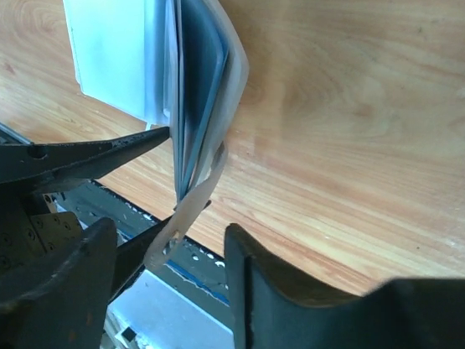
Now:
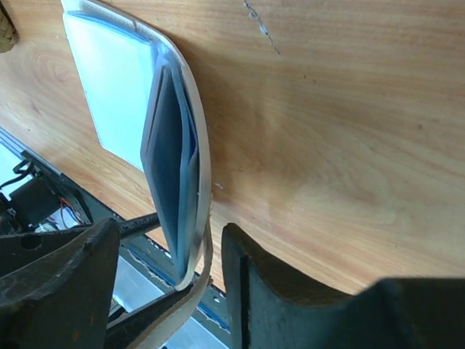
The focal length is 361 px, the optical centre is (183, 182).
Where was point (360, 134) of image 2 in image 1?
[365, 46]
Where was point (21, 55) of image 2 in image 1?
[1, 5]
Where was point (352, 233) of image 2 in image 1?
[345, 152]
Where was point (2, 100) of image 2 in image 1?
out of view
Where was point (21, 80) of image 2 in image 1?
out of view
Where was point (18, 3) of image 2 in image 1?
out of view
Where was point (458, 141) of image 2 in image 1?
[452, 39]
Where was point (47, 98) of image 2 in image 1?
[26, 53]
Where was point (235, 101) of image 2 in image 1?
[245, 28]
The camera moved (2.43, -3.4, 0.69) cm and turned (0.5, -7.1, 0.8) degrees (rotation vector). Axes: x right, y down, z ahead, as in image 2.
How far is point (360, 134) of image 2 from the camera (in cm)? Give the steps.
Match in image 1: (365, 46)
Lens distortion: small
Without the rotation = (365, 46) rotated by (-0.5, 7.1, -0.8) degrees = (422, 37)
Shift in y = 37 - 134 = -97 px
Pixels from centre = 37 - 182 = -145 px
Depth = (focal length * move down - pixels from centre * move ahead) / shift = (361 * (-3.4) - (-145) * 0.69) / (-97) = (-1227.4 - (-100.05)) / (-97) = -1127.35 / (-97) = 11.6 cm
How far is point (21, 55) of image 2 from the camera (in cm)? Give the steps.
Match in image 1: (1, 5)
Lens distortion: small
Without the rotation = (1, 5) rotated by (-0.5, 7.1, -0.8) degrees = (52, 20)
Shift in y = 20 - 55 = -35 px
Pixels from centre = 20 - 182 = -162 px
Depth = (focal length * move down - pixels from centre * move ahead) / shift = (361 * (-3.4) - (-162) * 0.69) / (-35) = (-1227.4 - (-111.78)) / (-35) = -1115.62 / (-35) = 31.9 cm
